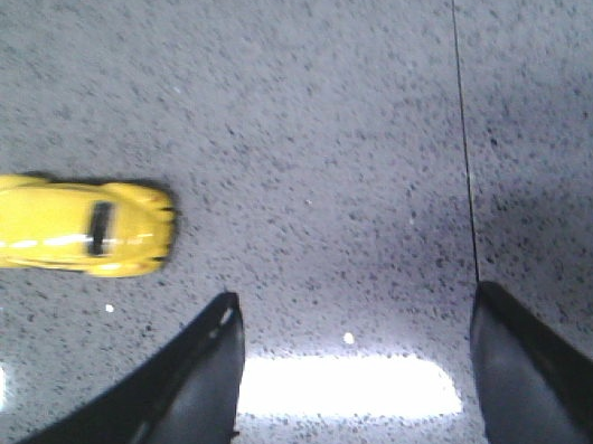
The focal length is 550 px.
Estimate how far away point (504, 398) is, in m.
0.095
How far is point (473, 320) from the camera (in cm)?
11.2
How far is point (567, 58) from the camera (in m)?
0.263
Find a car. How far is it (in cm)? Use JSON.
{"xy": [110, 229], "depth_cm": 27.1}
